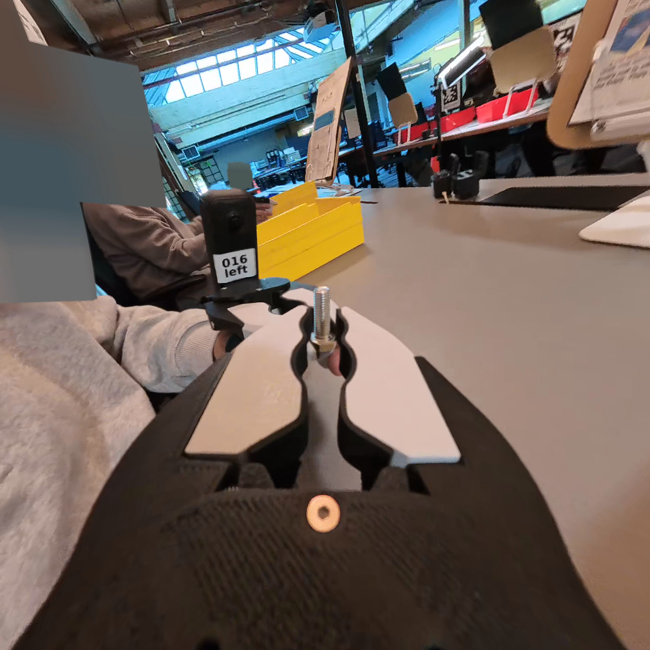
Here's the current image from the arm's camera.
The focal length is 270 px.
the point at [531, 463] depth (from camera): 19 cm
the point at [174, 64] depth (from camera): 455 cm
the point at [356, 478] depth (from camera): 22 cm
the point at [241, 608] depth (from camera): 4 cm
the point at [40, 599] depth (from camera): 14 cm
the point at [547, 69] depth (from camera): 143 cm
